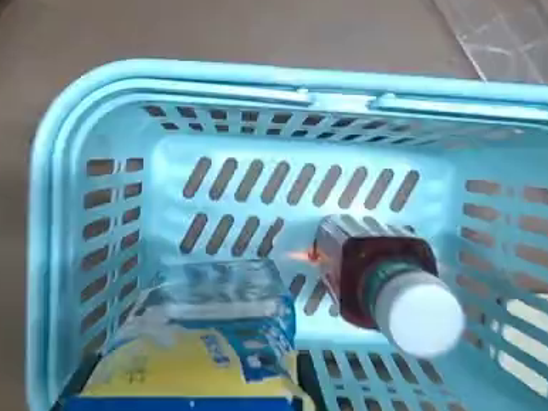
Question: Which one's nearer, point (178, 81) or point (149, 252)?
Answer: point (178, 81)

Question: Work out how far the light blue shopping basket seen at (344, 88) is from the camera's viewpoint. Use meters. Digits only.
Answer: 0.286

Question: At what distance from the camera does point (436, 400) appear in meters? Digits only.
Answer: 0.389

